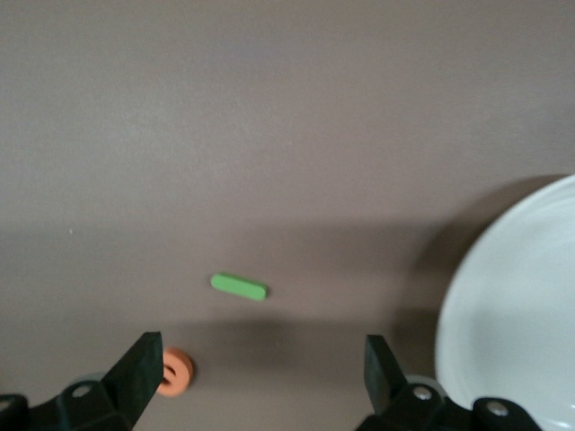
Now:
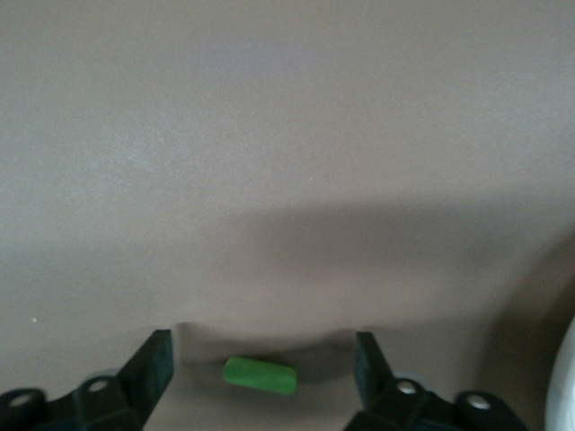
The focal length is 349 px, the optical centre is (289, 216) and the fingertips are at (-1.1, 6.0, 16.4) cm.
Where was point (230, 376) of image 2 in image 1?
[216, 284]
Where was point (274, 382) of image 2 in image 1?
[248, 290]
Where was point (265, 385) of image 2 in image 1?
[242, 292]
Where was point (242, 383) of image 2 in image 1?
[225, 290]
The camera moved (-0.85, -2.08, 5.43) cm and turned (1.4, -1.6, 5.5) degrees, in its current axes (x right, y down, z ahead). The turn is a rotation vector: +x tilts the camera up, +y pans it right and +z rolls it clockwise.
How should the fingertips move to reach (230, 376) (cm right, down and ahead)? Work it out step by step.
Same point in image 1: (216, 284)
Lens distortion: small
Corrected for the turn = (216, 284) rotated by (-1.4, 1.6, -5.5) degrees = (233, 299)
Parallax in y = 299 − 376 = -77 px
Pixels from centre = 299 − 216 = 83 px
Depth = (focal length × move down − pixels from centre × move ahead) / parallax = (349 × (-2.08) − 83 × 5.43) / (-77) = (-725.92 − 450.69) / (-77) = -1176.61 / (-77) = 15.3 cm
Right of the camera = (x − centre x) × depth / focal length = (230 − 289) × 15.3 / 349 = -2.6 cm
Down from the camera = (y − centre y) × depth / focal length = (376 − 216) × 15.3 / 349 = 7.0 cm
From the fingertips = (right, down, depth) − fingertips = (-2.6, 7.0, 15.3) − (-1.1, 6.0, 16.4) = (-1.5, 1.0, -1.1) cm
Between the fingers? yes
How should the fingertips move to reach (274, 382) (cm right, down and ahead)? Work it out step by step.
Same point in image 1: (248, 290)
Lens distortion: small
Corrected for the turn = (248, 290) rotated by (-1.4, 1.6, -5.5) degrees = (265, 302)
Parallax in y = 302 − 382 = -80 px
Pixels from centre = 302 − 216 = 86 px
Depth = (focal length × move down − pixels from centre × move ahead) / parallax = (349 × (-2.08) − 86 × 5.43) / (-80) = (-725.92 − 466.98) / (-80) = -1192.9 / (-80) = 14.9 cm
Right of the camera = (x − centre x) × depth / focal length = (274 − 289) × 14.9 / 349 = -0.6 cm
Down from the camera = (y − centre y) × depth / focal length = (382 − 216) × 14.9 / 349 = 7.1 cm
From the fingertips = (right, down, depth) − fingertips = (-0.6, 7.1, 14.9) − (-1.1, 6.0, 16.4) = (0.5, 1.1, -1.5) cm
Between the fingers? maybe
